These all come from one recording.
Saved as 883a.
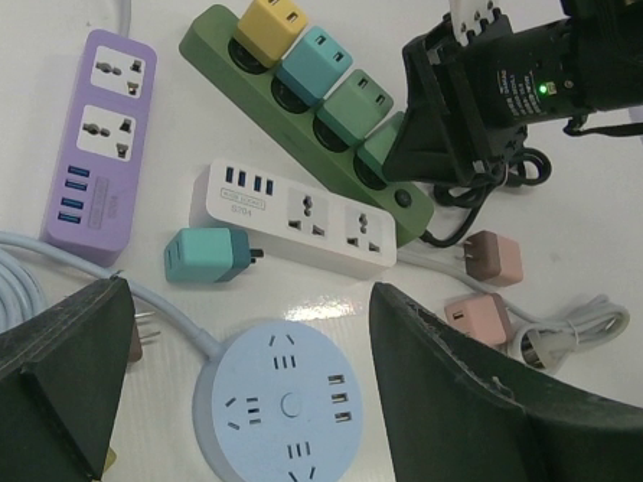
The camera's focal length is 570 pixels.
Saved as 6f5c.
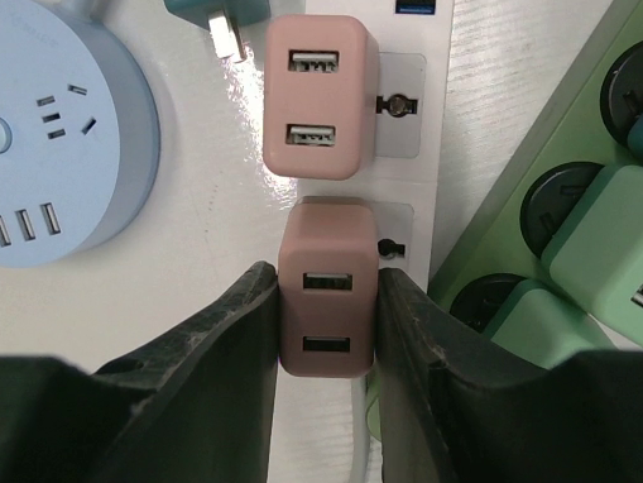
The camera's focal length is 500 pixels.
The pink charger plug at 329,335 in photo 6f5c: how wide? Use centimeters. 2.5
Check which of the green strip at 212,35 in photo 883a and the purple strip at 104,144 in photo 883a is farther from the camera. green strip
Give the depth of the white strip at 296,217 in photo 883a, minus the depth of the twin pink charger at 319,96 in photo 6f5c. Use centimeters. 28.3
